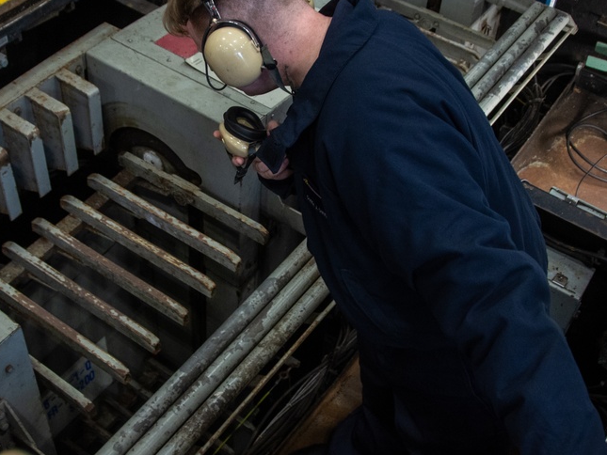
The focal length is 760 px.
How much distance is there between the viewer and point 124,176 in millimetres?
2563

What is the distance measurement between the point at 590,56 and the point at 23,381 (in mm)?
2618

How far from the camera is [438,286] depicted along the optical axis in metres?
1.27

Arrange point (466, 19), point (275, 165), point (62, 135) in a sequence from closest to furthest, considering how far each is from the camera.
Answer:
point (275, 165) → point (62, 135) → point (466, 19)

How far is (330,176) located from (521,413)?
543mm

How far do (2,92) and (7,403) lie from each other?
998 mm

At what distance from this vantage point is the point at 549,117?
3292 mm

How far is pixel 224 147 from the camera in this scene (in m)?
2.19

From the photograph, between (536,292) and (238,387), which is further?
(238,387)

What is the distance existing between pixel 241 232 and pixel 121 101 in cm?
57

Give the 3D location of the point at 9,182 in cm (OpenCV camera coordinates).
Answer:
(-88, -13, 221)

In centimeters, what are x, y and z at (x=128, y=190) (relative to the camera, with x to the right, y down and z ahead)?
(-59, -12, 250)

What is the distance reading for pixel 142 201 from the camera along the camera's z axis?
2.37 meters

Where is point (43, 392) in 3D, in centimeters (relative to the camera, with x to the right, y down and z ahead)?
(-85, 54, 242)

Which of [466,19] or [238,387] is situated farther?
[466,19]

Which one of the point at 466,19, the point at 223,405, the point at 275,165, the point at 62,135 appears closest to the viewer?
the point at 275,165

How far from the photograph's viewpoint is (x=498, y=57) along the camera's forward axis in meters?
2.70

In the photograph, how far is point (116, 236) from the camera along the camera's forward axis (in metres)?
2.30

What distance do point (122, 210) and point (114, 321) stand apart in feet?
2.18

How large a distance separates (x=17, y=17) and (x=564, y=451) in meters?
1.82

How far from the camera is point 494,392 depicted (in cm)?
123

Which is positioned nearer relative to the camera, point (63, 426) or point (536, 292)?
point (536, 292)

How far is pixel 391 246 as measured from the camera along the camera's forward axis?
1.33 metres
